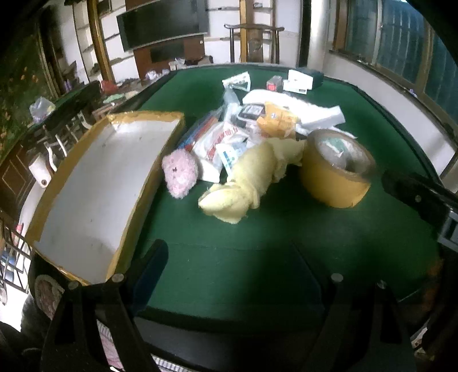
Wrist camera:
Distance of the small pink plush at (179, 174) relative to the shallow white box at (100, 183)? around 5 in
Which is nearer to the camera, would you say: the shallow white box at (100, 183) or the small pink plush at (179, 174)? the small pink plush
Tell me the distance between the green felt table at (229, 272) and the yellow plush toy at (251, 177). around 4 in
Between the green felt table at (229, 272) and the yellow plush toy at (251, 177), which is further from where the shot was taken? the yellow plush toy
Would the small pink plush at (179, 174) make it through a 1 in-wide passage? no
